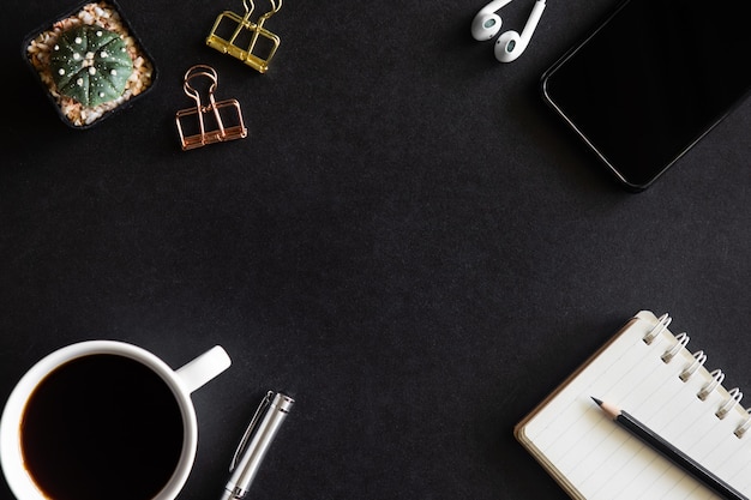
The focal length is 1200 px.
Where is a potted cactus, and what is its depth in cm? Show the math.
Location: (90, 65)
Opposite edges: (54, 44), (124, 85)
Span in pixels = sqrt((124 - 54)**2 + (85 - 44)**2) = 81 px
Real span ~ 3.8 cm
Depth = focal length * real span / span in pixels = 1200 * 3.8 / 81 = 56.3 cm
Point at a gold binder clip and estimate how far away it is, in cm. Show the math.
Location: (209, 114)
Opposite edges: (194, 66), (216, 142)
Span in pixels = sqrt((216 - 194)**2 + (142 - 66)**2) = 79 px
Real span ~ 3.9 cm
Depth = focal length * real span / span in pixels = 1200 * 3.9 / 79 = 59.2 cm
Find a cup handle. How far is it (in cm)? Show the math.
Location: (204, 368)
Opposite edges: (182, 383), (227, 354)
Span in pixels = sqrt((227 - 182)**2 + (383 - 354)**2) = 54 px
Real span ~ 2.4 cm
Depth = focal length * real span / span in pixels = 1200 * 2.4 / 54 = 53.3 cm
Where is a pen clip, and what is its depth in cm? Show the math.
Location: (250, 429)
Opposite edges: (229, 470), (270, 391)
Span in pixels = sqrt((270 - 229)**2 + (470 - 391)**2) = 89 px
Real span ~ 4.5 cm
Depth = focal length * real span / span in pixels = 1200 * 4.5 / 89 = 60.7 cm
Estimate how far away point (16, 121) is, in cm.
59.4
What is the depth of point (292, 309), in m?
0.60
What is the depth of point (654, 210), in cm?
62.2
